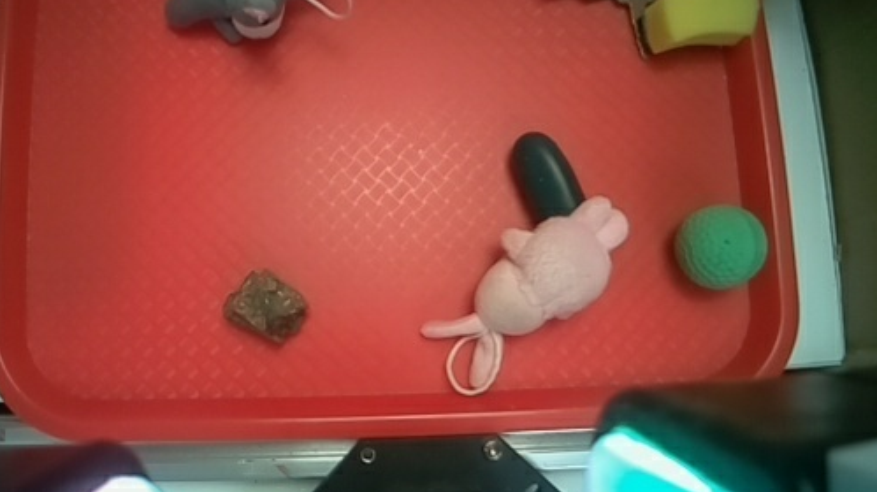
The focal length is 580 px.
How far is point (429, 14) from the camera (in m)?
0.304
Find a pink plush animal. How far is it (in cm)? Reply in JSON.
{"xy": [547, 274], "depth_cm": 27.1}
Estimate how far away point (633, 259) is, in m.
0.295
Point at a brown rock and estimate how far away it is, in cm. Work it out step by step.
Pixel: (264, 306)
Edges: (238, 288), (298, 331)
Apparent span = √((298 - 238)² + (331 - 288)²) = 74 px
True span ≈ 3.6 cm
Distance from the camera = focal length · true span / apparent span = 580 · 3.6 / 74 = 28.2 cm
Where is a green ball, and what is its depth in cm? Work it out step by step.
Pixel: (723, 245)
Edges: (674, 248), (768, 248)
Apparent span = 768 - 674 = 94 px
True span ≈ 4.6 cm
Distance from the camera = focal length · true span / apparent span = 580 · 4.6 / 94 = 28.4 cm
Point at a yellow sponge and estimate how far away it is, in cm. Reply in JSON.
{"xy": [705, 6], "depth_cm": 27.1}
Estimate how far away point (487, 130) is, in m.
0.300
